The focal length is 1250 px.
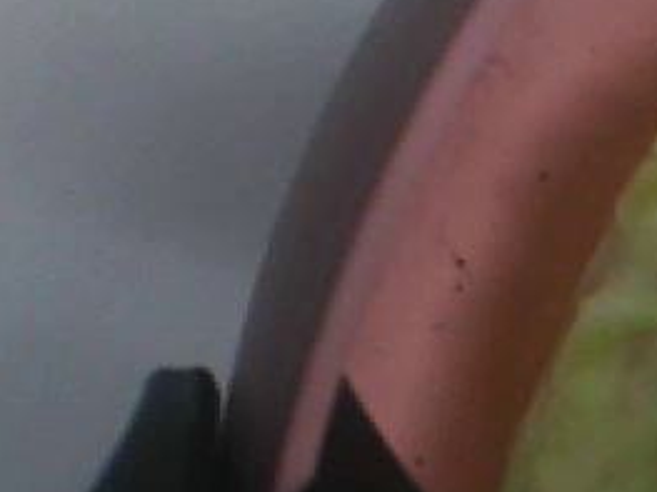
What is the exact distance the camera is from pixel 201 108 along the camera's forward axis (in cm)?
29.4

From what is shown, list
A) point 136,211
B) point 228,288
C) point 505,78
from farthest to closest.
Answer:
point 228,288
point 136,211
point 505,78

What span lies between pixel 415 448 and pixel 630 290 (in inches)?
1.06

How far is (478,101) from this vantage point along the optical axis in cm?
12.1

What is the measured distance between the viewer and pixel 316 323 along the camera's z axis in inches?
3.64

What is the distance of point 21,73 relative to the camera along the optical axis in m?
0.262

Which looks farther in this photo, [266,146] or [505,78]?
[266,146]

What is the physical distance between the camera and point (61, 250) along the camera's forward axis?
28.1 centimetres

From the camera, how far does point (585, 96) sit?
12.5 cm

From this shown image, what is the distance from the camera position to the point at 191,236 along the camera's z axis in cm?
30.3

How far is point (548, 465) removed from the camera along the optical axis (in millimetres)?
124

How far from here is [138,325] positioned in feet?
0.987

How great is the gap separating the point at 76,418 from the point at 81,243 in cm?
4.3

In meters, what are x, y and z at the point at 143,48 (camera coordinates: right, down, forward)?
(-0.042, -0.045, 0.280)

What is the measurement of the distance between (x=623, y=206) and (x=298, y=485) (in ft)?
0.158

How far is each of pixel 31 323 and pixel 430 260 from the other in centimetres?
17.6

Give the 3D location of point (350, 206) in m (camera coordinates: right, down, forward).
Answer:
(0.002, -0.003, 0.092)

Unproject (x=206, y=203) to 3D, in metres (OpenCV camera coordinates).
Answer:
(-0.030, -0.010, 0.303)

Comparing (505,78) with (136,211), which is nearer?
(505,78)

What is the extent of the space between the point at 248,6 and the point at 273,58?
0.016m

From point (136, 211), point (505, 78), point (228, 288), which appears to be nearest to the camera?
point (505, 78)

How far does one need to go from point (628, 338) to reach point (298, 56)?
0.199 m
